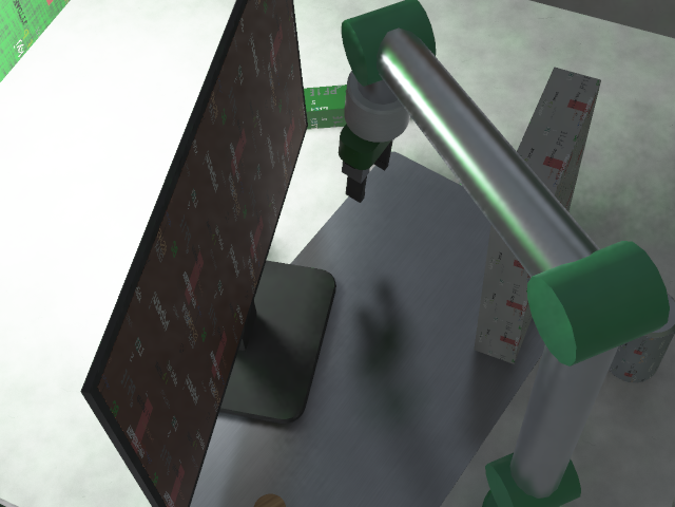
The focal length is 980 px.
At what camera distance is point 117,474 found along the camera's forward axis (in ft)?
3.81

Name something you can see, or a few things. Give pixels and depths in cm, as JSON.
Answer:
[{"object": "monitor", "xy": [216, 271], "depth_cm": 101.2}, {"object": "box", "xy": [558, 169], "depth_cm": 98.3}]

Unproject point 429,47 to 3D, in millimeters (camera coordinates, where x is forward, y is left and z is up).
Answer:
(941, -89, 198)

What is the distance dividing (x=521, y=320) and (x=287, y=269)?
0.33 metres

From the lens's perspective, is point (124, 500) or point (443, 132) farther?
point (124, 500)

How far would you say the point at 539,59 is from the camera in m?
1.49

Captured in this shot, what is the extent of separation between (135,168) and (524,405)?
645 millimetres

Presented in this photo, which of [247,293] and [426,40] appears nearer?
[426,40]

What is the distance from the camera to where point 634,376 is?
1173mm

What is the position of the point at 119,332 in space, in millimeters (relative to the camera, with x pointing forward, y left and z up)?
(772, 171, -62)

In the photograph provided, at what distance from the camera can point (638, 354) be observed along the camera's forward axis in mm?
1128

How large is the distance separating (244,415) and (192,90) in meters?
0.55

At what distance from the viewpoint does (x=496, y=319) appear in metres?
1.14

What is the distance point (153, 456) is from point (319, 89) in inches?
27.25

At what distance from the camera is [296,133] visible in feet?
4.19

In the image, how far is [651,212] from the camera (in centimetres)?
132.7

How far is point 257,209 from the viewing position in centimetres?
113.9

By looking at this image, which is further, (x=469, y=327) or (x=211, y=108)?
(x=469, y=327)
